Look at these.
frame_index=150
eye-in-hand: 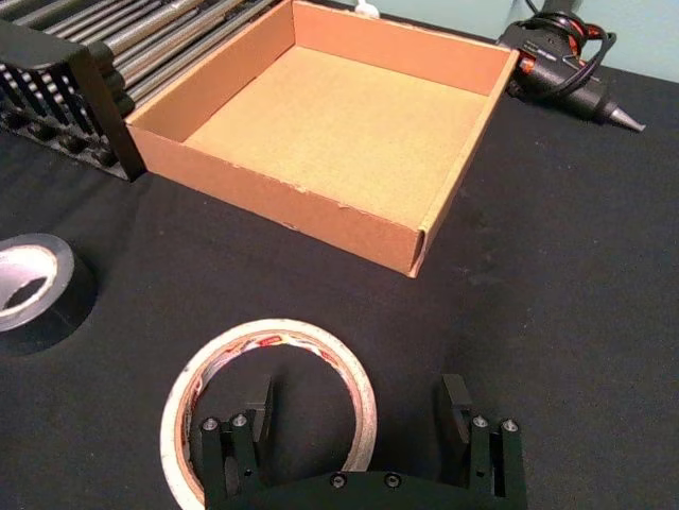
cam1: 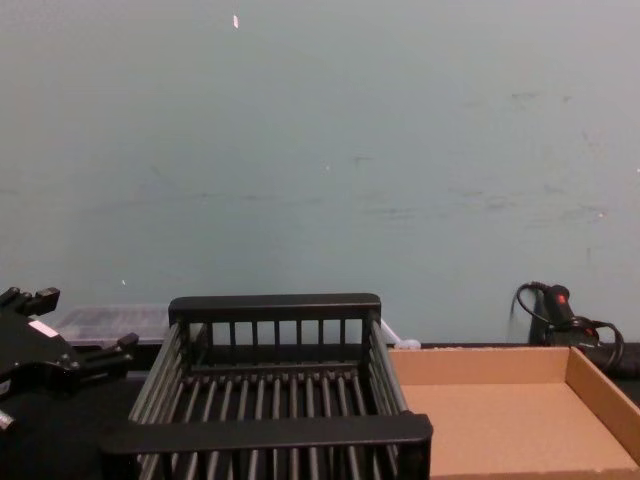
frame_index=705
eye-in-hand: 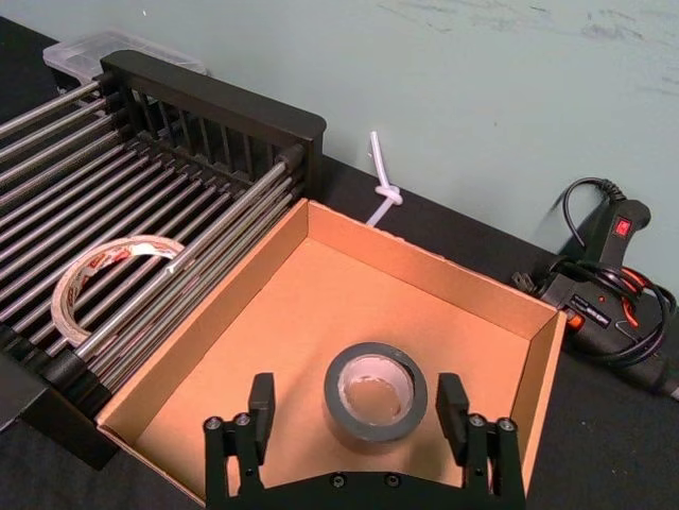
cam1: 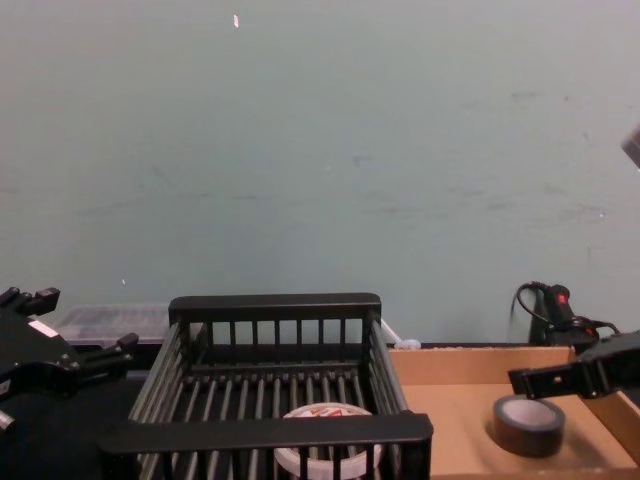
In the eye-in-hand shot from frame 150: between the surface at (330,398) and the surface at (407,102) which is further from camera surface at (407,102)
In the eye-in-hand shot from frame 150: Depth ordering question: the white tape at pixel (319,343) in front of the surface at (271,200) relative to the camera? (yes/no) yes
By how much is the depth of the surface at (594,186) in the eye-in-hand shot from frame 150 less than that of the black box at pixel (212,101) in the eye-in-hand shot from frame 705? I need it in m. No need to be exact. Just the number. 0.04
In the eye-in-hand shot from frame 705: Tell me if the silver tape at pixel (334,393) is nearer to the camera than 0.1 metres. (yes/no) no
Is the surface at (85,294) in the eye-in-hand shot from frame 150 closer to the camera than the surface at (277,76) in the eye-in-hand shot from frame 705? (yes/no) yes
